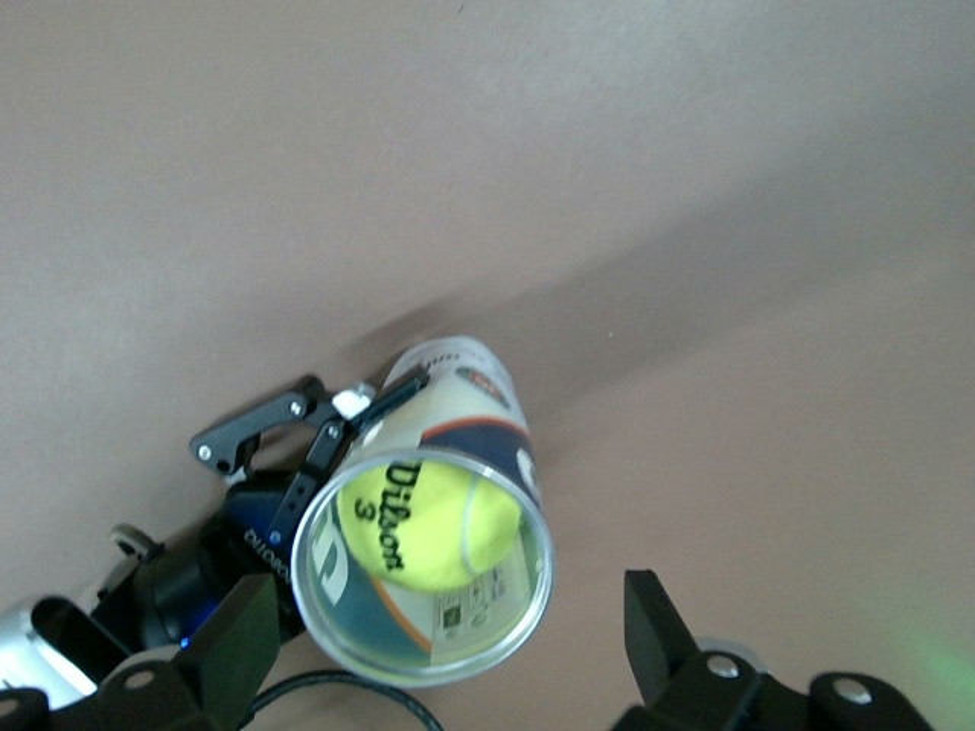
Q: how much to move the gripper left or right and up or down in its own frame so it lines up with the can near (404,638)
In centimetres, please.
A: It's 2 centimetres left and 4 centimetres down in the gripper's frame.
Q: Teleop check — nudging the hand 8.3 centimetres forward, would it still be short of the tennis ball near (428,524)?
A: No
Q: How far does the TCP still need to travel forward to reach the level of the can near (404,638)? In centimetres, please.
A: Around 4 centimetres forward.
